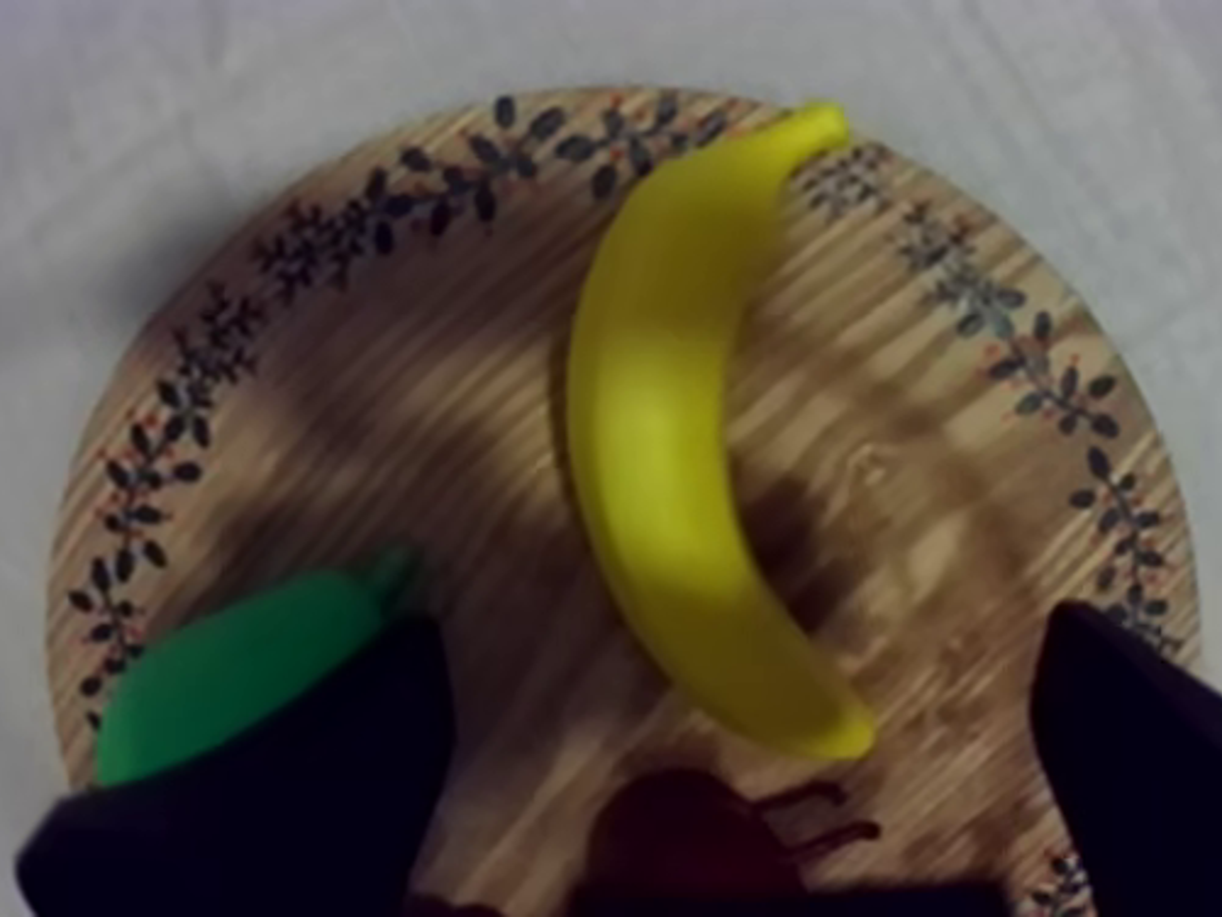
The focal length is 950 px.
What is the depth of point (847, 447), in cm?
24.0
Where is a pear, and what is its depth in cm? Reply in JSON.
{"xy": [240, 686], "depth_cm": 17.7}
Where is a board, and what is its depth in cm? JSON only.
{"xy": [959, 488], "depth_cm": 24.5}
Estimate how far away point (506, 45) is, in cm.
21.8
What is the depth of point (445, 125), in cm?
20.7
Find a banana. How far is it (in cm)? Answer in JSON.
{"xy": [669, 464], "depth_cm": 19.8}
